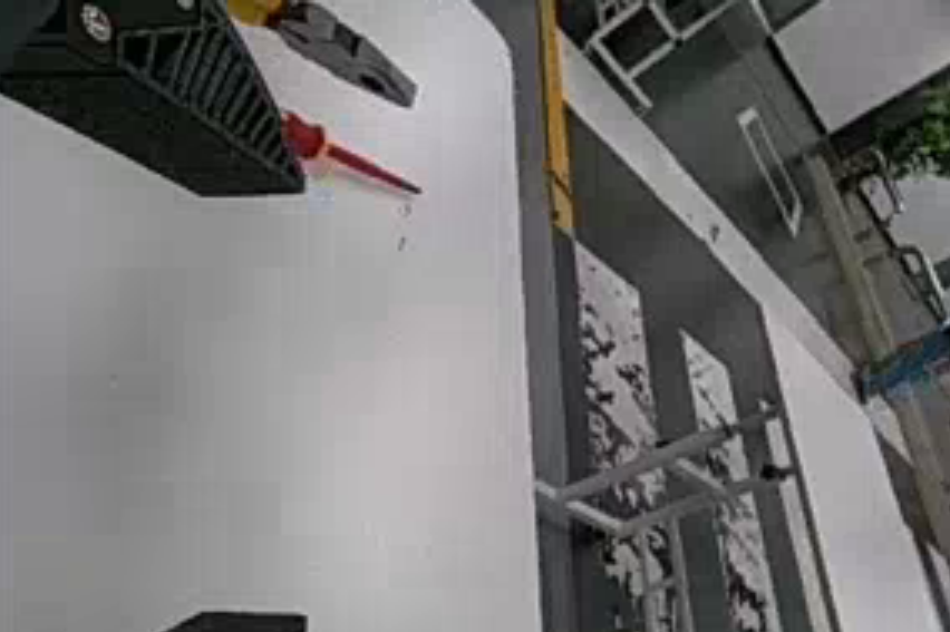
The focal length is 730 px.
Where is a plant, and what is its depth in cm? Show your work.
Location: (928, 148)
Opposite edges: (931, 170), (937, 87)
Span in the image = √((937 - 931)² + (170 - 87)²) = 83 px
Actual span ≈ 86.7 cm
Distance = focal length × actual span / span in the image = 730 × 86.7 / 83 = 762.5 cm
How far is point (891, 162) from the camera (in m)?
8.132
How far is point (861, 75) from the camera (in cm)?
856.1
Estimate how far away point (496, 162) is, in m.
0.731
